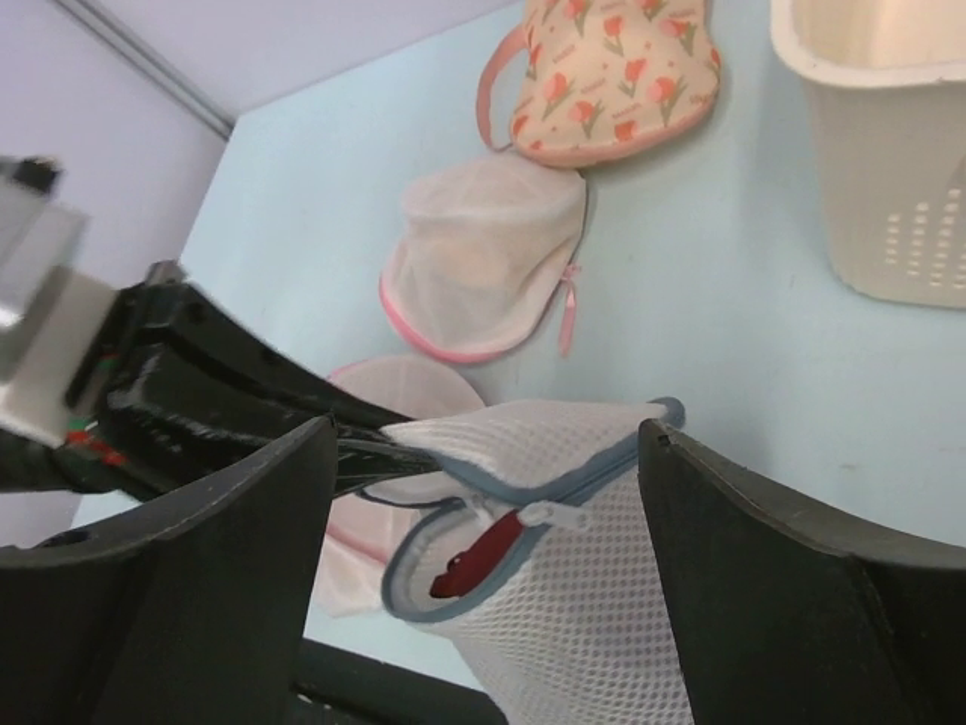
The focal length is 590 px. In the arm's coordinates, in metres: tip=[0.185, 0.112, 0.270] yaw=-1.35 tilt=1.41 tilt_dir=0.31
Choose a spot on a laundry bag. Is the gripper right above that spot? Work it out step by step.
Laundry bag: pixel (529, 567)
Spot straight below the gripper: (613, 512)
Offset right in the image ≈ -0.026 m
Offset up in the image ≈ -0.019 m
Image right, in the arm's axes = (cos(yaw), sin(yaw)) = (cos(-1.35), sin(-1.35)) = (0.219, -0.976)
Image up, in the arm's axes = (-sin(yaw), cos(yaw)) = (0.976, 0.219)
Move = offset right × image right + offset up × image up = -0.026 × (0.219, -0.976) + (-0.019) × (0.976, 0.219) = (-0.024, 0.021) m
Target = tip + move = (0.185, 0.112) + (-0.024, 0.021) = (0.161, 0.133) m
Distance to move = √((-0.024)² + 0.021²) = 0.032 m
Lined up (within 0.02 m)? 0.032 ≥ 0.02, so no
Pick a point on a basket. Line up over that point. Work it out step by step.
Basket: pixel (913, 189)
Spot straight below the gripper: (613, 512)
Offset right in the image ≈ 0.136 m
Offset up in the image ≈ 0.134 m
Image right, in the arm's axes = (cos(yaw), sin(yaw)) = (cos(-1.35), sin(-1.35)) = (0.219, -0.976)
Image up, in the arm's axes = (-sin(yaw), cos(yaw)) = (0.976, 0.219)
Move = offset right × image right + offset up × image up = 0.136 × (0.219, -0.976) + 0.134 × (0.976, 0.219) = (0.161, -0.103) m
Target = tip + move = (0.185, 0.112) + (0.161, -0.103) = (0.346, 0.009) m
Distance to move = √(0.161² + (-0.103)²) = 0.191 m
Lined up before the move (within 0.02 m)? 0.191 ≥ 0.02, so no
